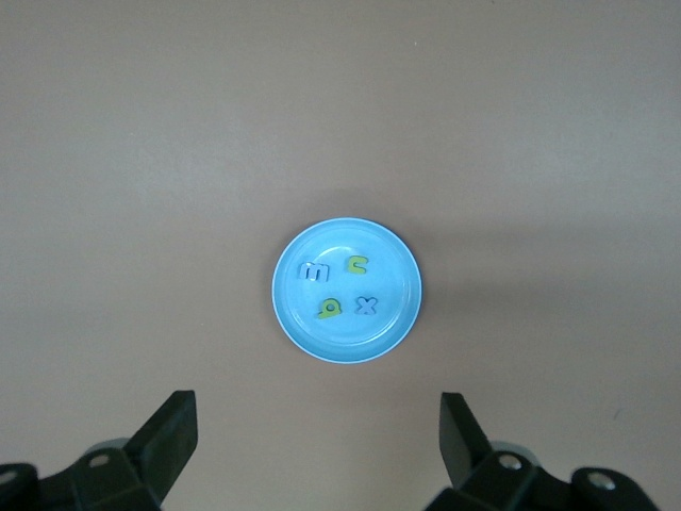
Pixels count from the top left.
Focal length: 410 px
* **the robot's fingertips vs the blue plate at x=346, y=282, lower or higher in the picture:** Lower
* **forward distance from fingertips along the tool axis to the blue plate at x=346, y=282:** 40.7 centimetres
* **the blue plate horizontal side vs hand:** Right
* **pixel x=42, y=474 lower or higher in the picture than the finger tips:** Lower
